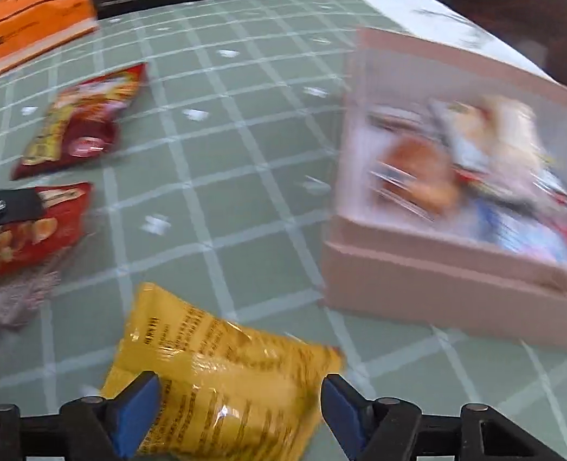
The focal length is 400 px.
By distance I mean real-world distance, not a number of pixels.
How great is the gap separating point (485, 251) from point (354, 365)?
82 millimetres

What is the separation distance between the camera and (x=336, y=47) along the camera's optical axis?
0.382 m

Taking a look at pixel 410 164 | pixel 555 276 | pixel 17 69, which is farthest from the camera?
pixel 17 69

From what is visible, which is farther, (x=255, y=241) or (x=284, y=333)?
(x=255, y=241)

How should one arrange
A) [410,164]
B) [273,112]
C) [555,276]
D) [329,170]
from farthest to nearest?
[273,112]
[329,170]
[410,164]
[555,276]

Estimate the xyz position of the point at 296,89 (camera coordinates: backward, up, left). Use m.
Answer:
(-0.326, 0.119, -0.013)

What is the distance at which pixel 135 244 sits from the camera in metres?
0.224

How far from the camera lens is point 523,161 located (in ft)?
0.671

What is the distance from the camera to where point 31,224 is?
205 millimetres

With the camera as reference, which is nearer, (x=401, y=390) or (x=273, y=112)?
(x=401, y=390)

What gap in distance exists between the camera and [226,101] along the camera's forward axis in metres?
0.313

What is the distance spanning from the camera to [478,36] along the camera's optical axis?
442 millimetres

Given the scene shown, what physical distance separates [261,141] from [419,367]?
0.598ft

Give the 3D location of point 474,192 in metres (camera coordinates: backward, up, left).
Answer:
(-0.238, 0.027, -0.122)

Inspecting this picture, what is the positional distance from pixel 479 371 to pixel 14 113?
0.427 m

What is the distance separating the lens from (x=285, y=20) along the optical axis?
42.2 centimetres

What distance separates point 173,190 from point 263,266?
82mm

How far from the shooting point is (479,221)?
0.229m

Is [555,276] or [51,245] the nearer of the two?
[555,276]

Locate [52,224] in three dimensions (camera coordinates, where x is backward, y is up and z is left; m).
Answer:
(-0.208, 0.007, 0.133)

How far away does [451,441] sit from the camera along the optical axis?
7.8cm

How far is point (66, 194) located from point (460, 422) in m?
0.234

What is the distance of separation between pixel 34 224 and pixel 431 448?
22.7 cm
